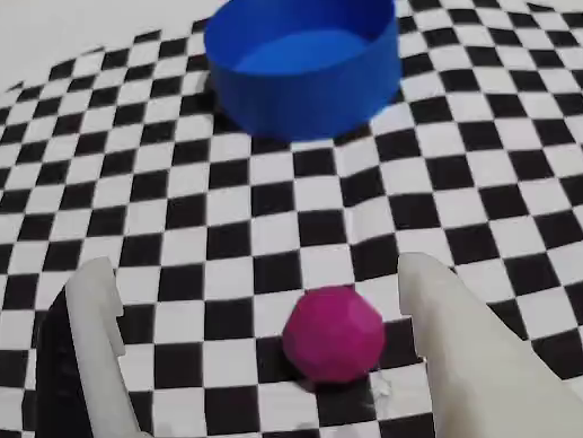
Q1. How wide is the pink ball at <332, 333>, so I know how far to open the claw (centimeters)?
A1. 3.3

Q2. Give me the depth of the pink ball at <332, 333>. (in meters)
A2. 0.187

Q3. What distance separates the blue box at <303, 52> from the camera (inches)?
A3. 13.9

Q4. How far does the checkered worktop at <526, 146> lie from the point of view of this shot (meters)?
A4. 0.286

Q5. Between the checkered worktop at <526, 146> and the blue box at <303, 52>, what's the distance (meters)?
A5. 0.141

